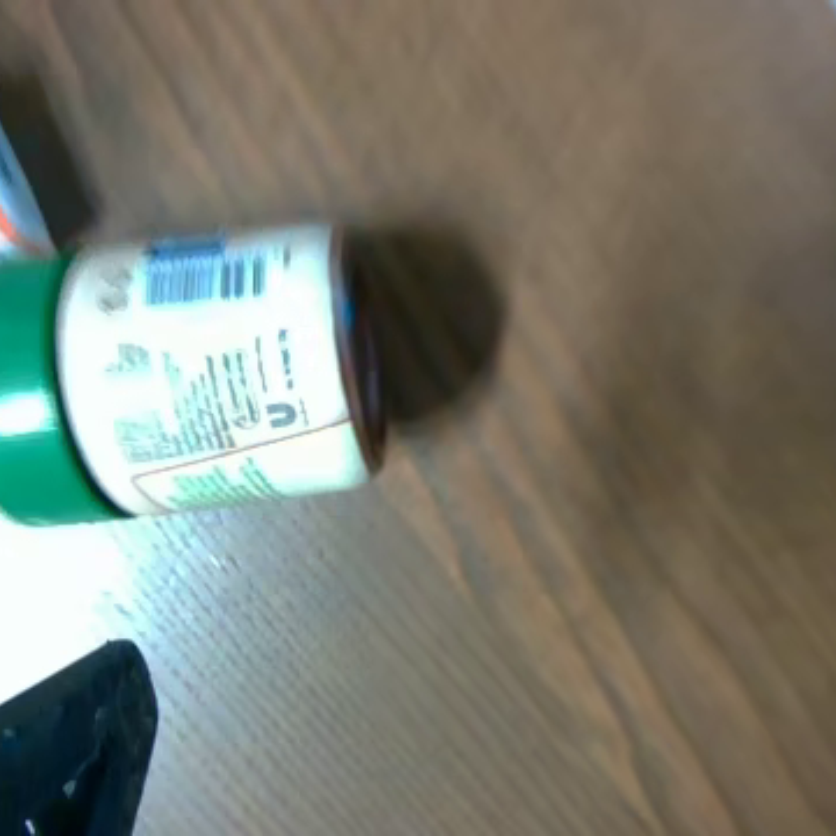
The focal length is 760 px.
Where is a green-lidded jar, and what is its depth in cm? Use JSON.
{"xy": [163, 363], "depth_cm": 15.7}
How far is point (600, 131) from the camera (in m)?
0.228
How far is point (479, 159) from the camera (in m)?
0.225
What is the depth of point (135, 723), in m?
0.093
